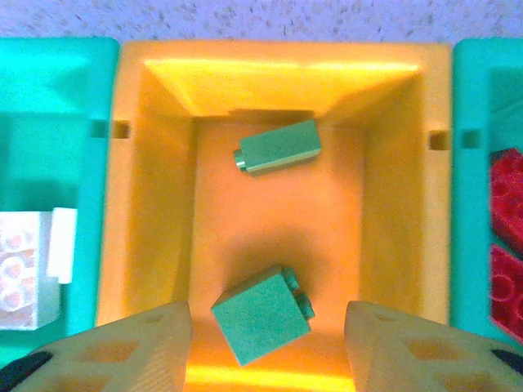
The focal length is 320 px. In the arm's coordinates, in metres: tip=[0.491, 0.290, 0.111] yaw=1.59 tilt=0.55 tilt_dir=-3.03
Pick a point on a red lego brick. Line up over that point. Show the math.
Red lego brick: at (505, 267)
Spot straight below the gripper: (273, 282)
Gap right in the picture: about 0.115 m
Gap up in the picture: about 0.006 m
Picture right, in the arm's axes = (cos(yaw), sin(yaw)) = (cos(1.59), sin(1.59)) = (-0.019, 1.000)
Picture up, in the arm's axes = (-sin(yaw), cos(yaw)) = (-1.000, -0.019)
Move = gap right * picture right + gap up * picture up = 0.115 * (-0.019, 1.000) + 0.006 * (-1.000, -0.019) = (-0.008, 0.115) m
New position = tip + move = (0.491, 0.290) + (-0.008, 0.115) = (0.483, 0.405) m
Length of the move = sqrt((-0.008)^2 + 0.115^2) = 0.115 m
Already lined up (within 0.02 m)? 0.115 >= 0.02, so no
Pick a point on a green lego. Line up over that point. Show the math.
Green lego: at (264, 314)
Spot straight below the gripper: (273, 282)
Gap right in the picture: about -0.004 m
Gap up in the picture: about -0.014 m
Picture right, in the arm's axes = (cos(yaw), sin(yaw)) = (cos(1.59), sin(1.59)) = (-0.019, 1.000)
Picture up, in the arm's axes = (-sin(yaw), cos(yaw)) = (-1.000, -0.019)
Move = gap right * picture right + gap up * picture up = -0.004 * (-0.019, 1.000) + (-0.014) * (-1.000, -0.019) = (0.014, -0.004) m
New position = tip + move = (0.491, 0.290) + (0.014, -0.004) = (0.505, 0.286) m
Length of the move = sqrt(0.014^2 + (-0.004)^2) = 0.015 m
Already lined up (within 0.02 m)? 0.015 < 0.02, so yes
